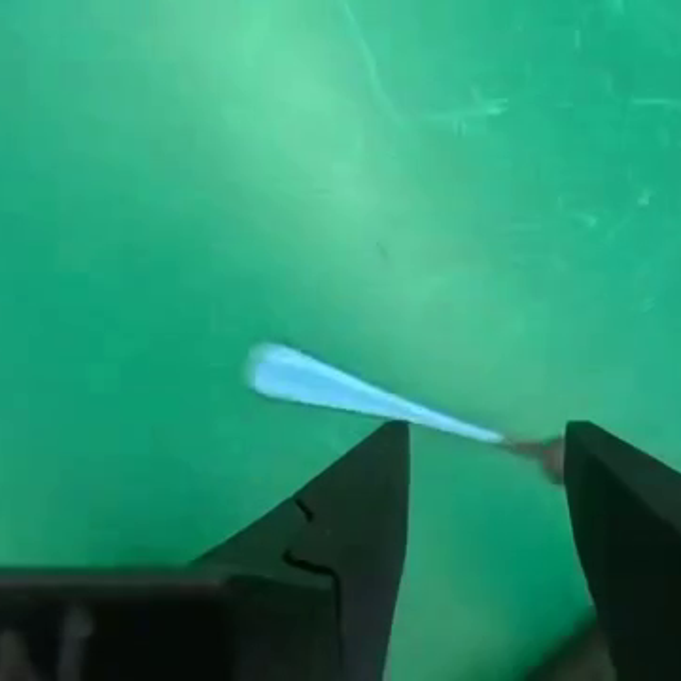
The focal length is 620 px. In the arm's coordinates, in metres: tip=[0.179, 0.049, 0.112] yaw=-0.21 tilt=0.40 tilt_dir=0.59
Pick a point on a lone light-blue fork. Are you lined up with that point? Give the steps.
Lone light-blue fork: at (331, 386)
Spot straight below the gripper: (365, 368)
Offset right in the picture ≈ -0.012 m
Offset up in the picture ≈ -0.007 m
Picture right, in the arm's axes = (cos(yaw), sin(yaw)) = (cos(-0.21), sin(-0.21)) = (0.978, -0.208)
Picture up, in the arm's axes = (-sin(yaw), cos(yaw)) = (0.208, 0.978)
Move = offset right * picture right + offset up * picture up = -0.012 * (0.978, -0.208) + (-0.007) * (0.208, 0.978) = (-0.013, -0.004) m
New position = tip + move = (0.179, 0.049) + (-0.013, -0.004) = (0.166, 0.045) m
Length of the move = sqrt((-0.013)^2 + (-0.004)^2) = 0.014 m
Lined up (within 0.02 m)? 0.014 < 0.02, so yes
